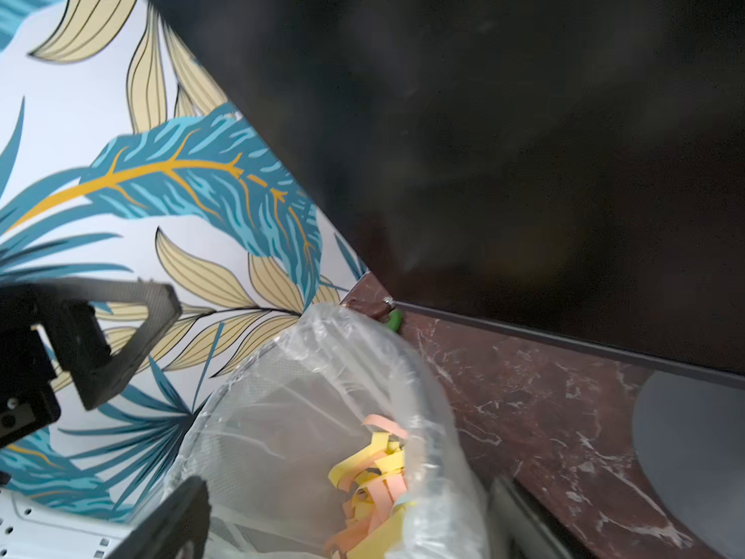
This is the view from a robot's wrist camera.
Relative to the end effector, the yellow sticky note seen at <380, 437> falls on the right.
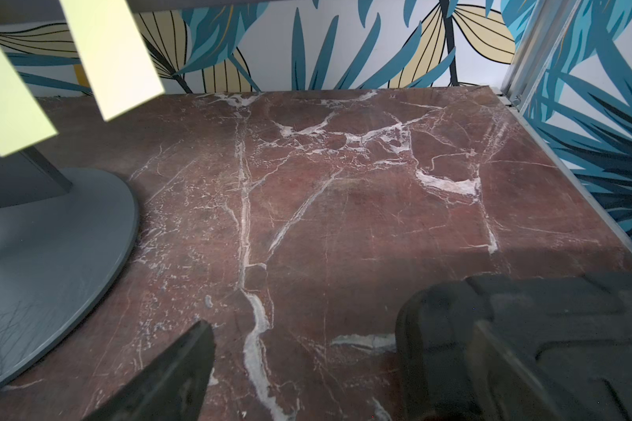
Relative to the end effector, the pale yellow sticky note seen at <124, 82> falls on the left.
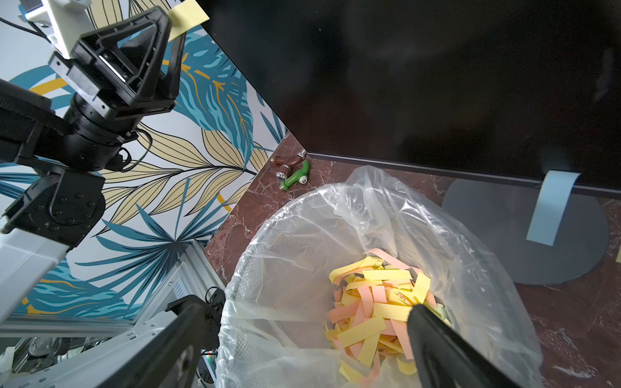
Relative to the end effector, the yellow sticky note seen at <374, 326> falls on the right.
